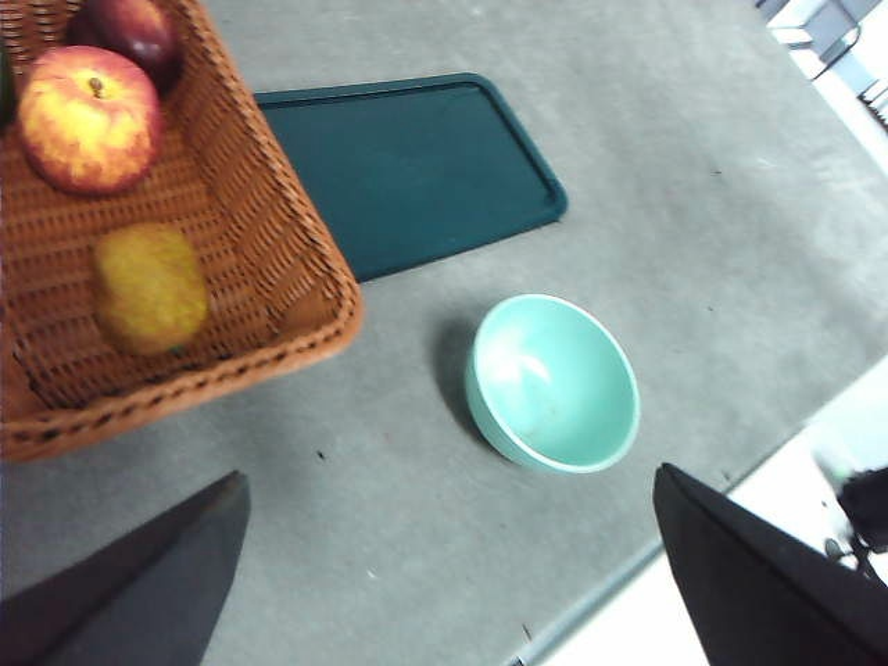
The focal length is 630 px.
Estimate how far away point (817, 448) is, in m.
0.558
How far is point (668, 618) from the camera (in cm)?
41.9
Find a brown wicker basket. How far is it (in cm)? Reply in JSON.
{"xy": [271, 222], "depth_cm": 37.7}
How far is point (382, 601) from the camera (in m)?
0.348
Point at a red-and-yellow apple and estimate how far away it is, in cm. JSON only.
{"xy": [88, 118], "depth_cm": 31.9}
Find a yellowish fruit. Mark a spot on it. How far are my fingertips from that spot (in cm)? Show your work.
Where the fingertips would meet: pixel (459, 485), depth ≈ 12.3 cm
Yellowish fruit: pixel (149, 289), depth ≈ 31.2 cm
Ahead = object depth - fingertip depth = 31.2 - 12.3 = 18.9 cm
Right of the fingertips ≈ -15.1 cm
Down from the fingertips ≈ -5.2 cm
Distance = √(ahead² + right² + down²) = √(18.9² + (-15.1)² + (-5.2)²) = 24.7 cm
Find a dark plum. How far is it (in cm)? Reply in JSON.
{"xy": [133, 31], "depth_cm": 36.1}
